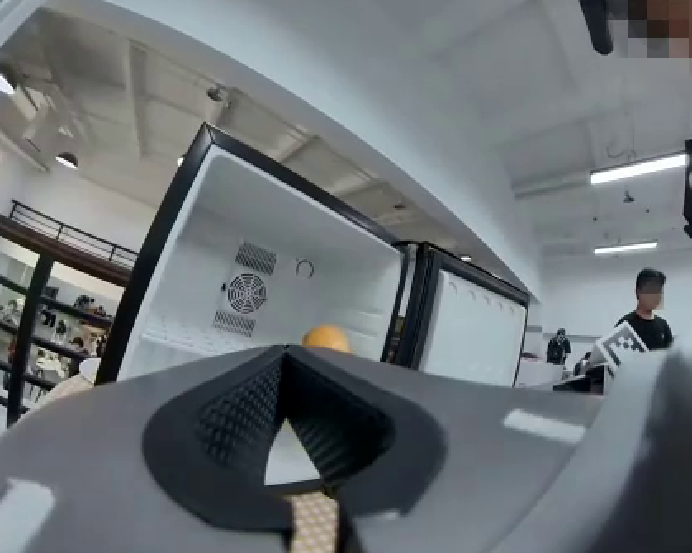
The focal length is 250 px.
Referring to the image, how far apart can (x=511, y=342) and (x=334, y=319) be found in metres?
0.422

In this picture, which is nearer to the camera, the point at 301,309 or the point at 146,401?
the point at 146,401

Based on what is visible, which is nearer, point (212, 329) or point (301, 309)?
point (212, 329)

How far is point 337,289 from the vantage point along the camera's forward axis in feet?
1.843

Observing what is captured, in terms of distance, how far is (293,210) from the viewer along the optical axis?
35.2 cm

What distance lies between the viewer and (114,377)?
0.582 feet

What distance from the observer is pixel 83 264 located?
1.984 feet

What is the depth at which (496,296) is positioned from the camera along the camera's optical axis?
542 mm

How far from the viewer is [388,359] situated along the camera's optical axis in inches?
17.22

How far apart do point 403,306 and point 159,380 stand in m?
0.409

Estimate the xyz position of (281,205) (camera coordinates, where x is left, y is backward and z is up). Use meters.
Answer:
(0.091, -0.340, 0.102)

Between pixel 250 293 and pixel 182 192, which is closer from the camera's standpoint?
pixel 182 192

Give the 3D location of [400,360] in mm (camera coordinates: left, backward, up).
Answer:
(-91, -420, -139)

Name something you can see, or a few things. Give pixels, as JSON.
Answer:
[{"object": "orange food", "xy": [326, 337]}]

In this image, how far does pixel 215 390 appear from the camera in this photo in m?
0.068

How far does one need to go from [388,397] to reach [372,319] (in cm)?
40.2

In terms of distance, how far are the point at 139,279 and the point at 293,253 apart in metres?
0.361

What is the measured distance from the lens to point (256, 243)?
0.479m
